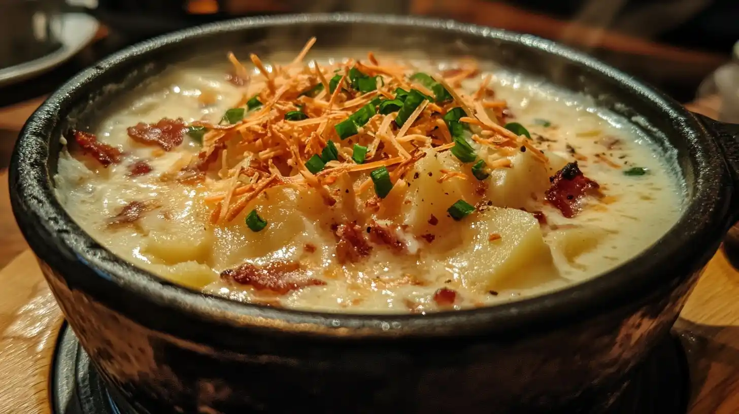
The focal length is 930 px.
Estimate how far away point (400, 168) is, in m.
0.223
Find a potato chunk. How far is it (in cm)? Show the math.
Pixel: (502, 251)
Edges: (457, 248), (550, 254)
Span in pixels = √((550 − 457)² + (254 − 248)²) = 93 px
Physical span ≈ 2.1 cm
Depth = focal length × physical span ÷ span in pixels = 930 × 2.1 ÷ 93 = 21.0 cm
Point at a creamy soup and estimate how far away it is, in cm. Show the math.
Pixel: (365, 181)
Edges: (59, 172), (680, 194)
Span in pixels = √((680 − 59)² + (194 − 172)²) = 621 px
Physical span ≈ 15.5 cm
Depth = focal length × physical span ÷ span in pixels = 930 × 15.5 ÷ 621 = 23.2 cm
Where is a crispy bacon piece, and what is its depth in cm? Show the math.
Pixel: (272, 276)
Edges: (221, 273), (325, 282)
Span in pixels = √((325 − 221)² + (282 − 273)²) = 104 px
Physical span ≈ 2.3 cm
Depth = focal length × physical span ÷ span in pixels = 930 × 2.3 ÷ 104 = 20.6 cm
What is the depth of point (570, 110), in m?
0.301
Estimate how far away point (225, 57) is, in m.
0.326
